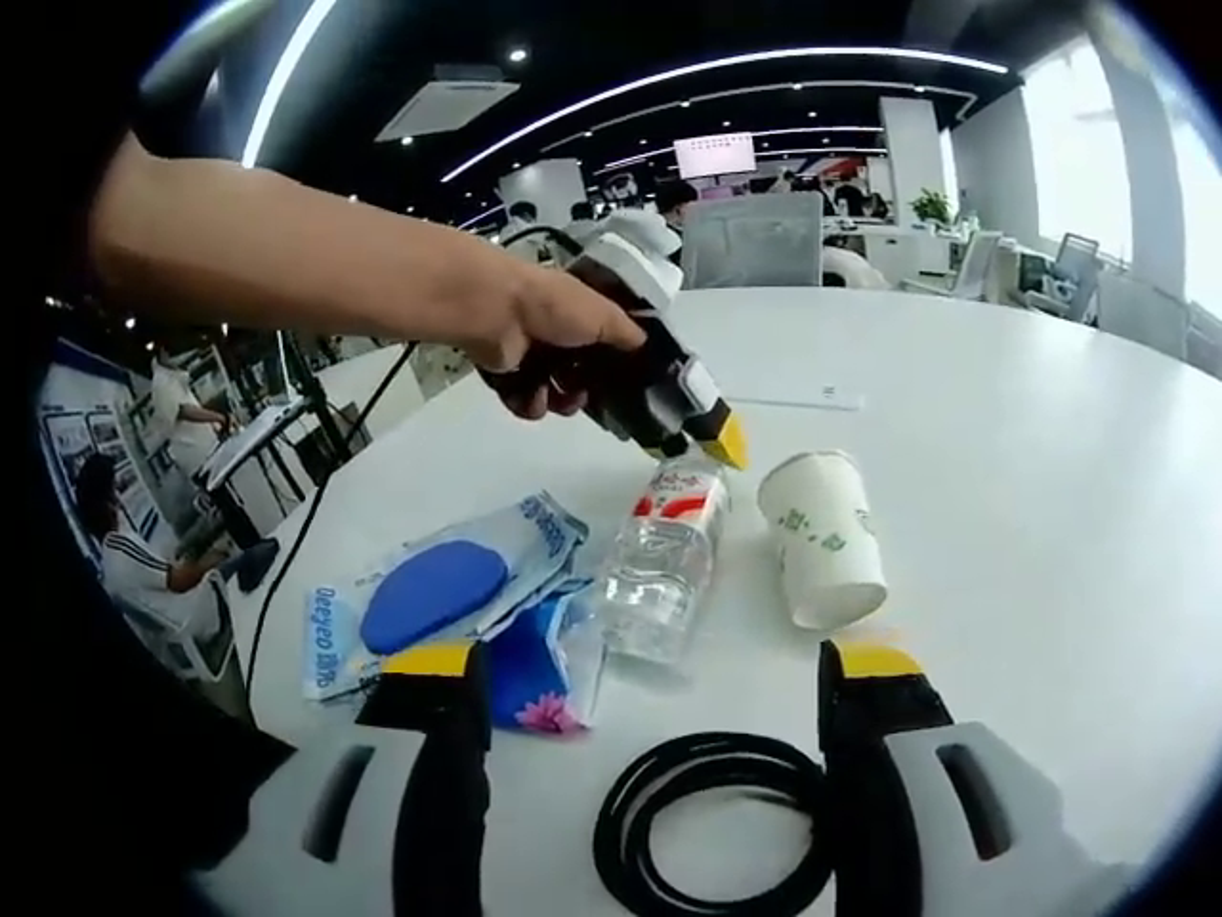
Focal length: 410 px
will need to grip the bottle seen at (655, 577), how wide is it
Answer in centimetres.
It measures about 5.8cm.

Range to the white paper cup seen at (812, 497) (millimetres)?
Maybe 206mm.

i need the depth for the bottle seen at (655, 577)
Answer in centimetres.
Estimated at 21.1cm.

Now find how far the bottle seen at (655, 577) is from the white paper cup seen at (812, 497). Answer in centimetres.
Around 9.5cm, point to point.

